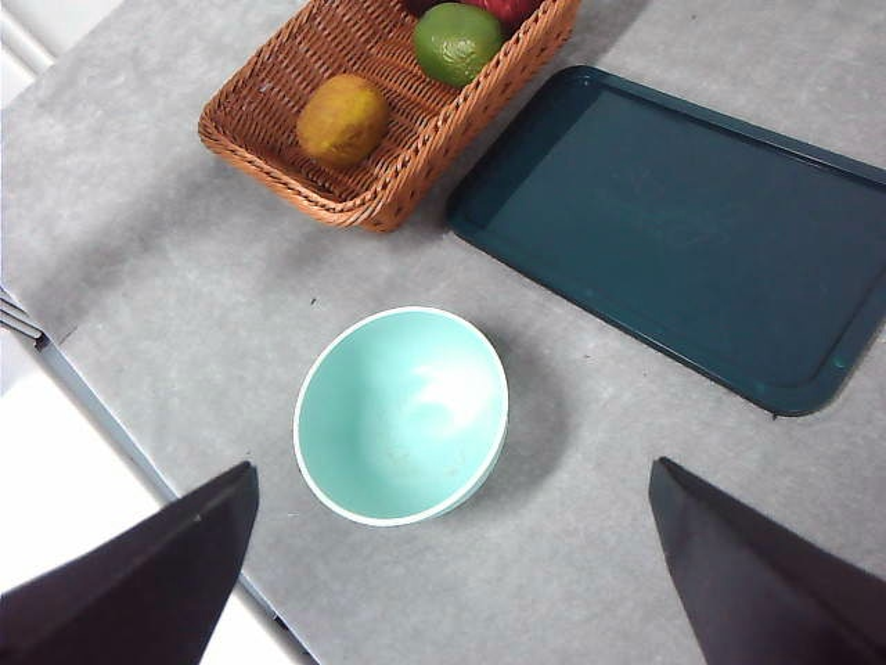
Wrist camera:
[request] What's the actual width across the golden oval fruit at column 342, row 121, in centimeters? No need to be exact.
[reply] 6 centimeters
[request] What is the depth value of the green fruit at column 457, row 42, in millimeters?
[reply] 439 millimeters
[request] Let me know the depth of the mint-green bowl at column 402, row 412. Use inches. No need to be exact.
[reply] 15 inches
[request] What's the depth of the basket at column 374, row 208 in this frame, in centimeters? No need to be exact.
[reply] 39 centimeters
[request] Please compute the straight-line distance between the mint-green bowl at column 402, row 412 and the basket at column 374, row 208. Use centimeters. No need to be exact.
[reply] 13 centimeters
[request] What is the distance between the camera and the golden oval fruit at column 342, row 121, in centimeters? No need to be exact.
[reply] 45 centimeters
